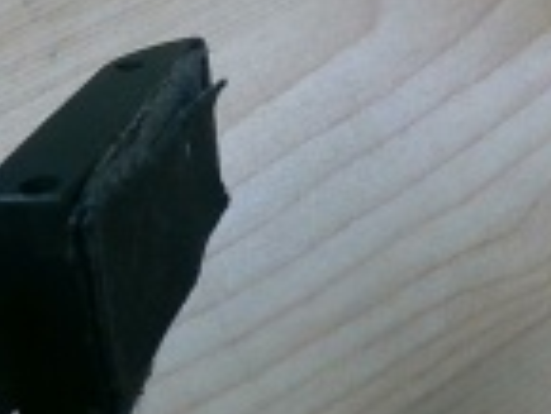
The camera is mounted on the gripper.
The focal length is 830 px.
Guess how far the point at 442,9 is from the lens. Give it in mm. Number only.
175
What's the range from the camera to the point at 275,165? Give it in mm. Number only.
168
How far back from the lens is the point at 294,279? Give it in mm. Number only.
160
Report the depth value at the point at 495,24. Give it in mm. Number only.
172
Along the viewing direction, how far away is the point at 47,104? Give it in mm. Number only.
181
